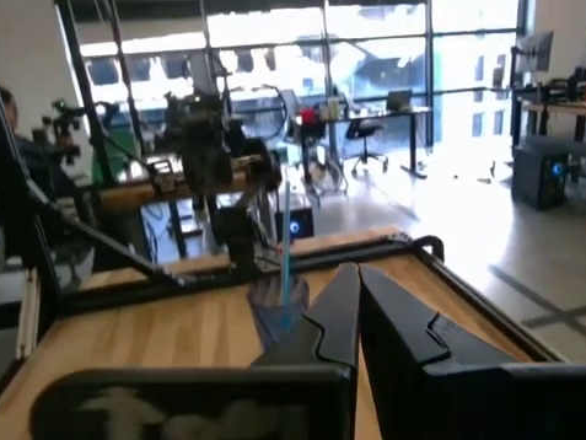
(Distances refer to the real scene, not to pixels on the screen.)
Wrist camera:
Straight-line distance, pixel (149, 241) to pixel (451, 91): 414 centimeters.
Relative to the camera, pixel (451, 91) is deeper than pixel (35, 307) by 395 centimeters.
Of pixel (119, 204) and pixel (573, 53), the camera is closer to pixel (119, 204).
The vector from pixel (573, 53) to pixel (261, 79) has a length of 311 centimeters.
Along the camera's viewing axis, pixel (261, 79) is 450 centimeters out.
The camera is separated from pixel (519, 151) by 329 centimeters.
Pixel (149, 241) appears at a camera distance of 187 centimeters.
Pixel (35, 307) and pixel (519, 151) sit about 358 centimeters from each other.
